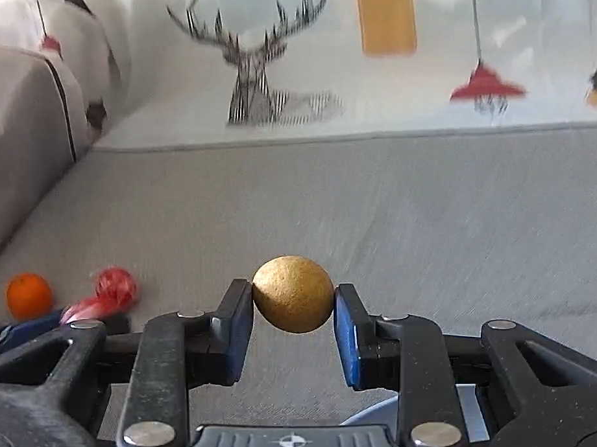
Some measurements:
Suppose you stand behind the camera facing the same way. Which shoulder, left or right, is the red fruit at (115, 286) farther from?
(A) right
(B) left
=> A
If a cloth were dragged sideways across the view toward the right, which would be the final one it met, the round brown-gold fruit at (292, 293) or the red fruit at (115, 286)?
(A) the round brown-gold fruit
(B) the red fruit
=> A
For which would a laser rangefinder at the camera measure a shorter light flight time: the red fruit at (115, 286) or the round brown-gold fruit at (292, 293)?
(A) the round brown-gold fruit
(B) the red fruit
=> A
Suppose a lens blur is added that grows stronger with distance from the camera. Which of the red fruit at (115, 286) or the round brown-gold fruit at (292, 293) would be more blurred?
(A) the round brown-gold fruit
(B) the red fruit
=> B
